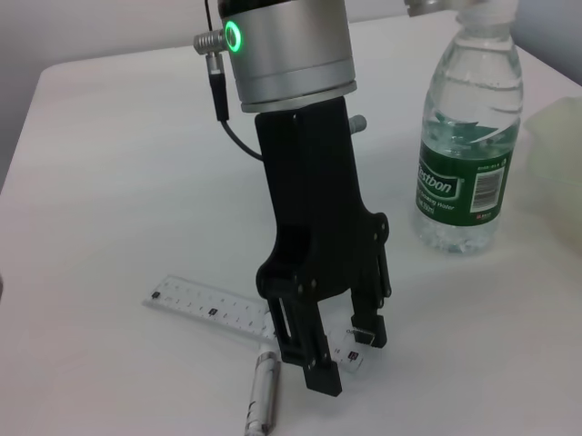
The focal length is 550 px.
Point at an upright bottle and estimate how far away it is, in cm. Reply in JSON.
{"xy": [466, 136], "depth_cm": 33.9}
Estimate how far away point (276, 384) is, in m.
0.318
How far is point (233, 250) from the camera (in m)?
0.415
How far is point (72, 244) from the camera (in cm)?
43.1
